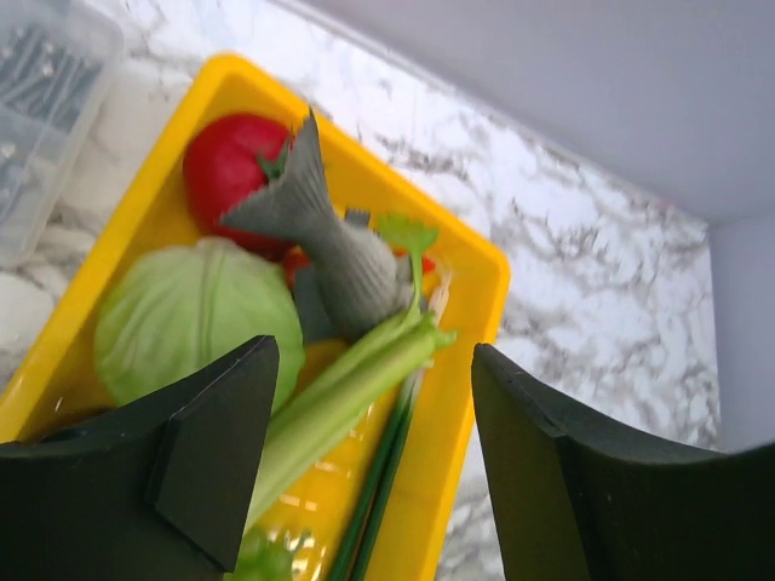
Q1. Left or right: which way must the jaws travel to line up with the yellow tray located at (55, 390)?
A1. left

